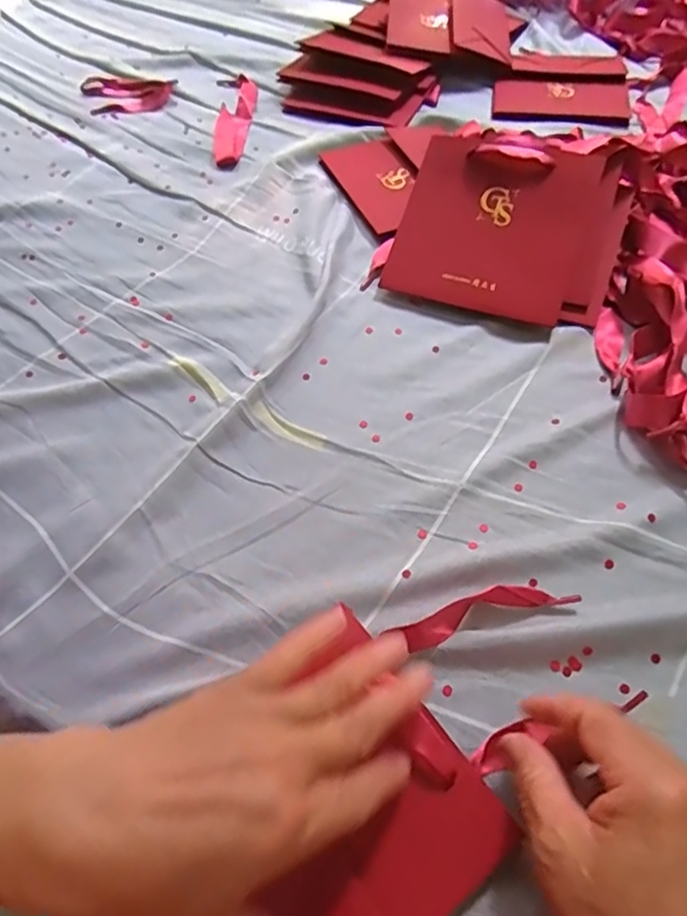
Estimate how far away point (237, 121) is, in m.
0.64
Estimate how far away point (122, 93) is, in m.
0.67
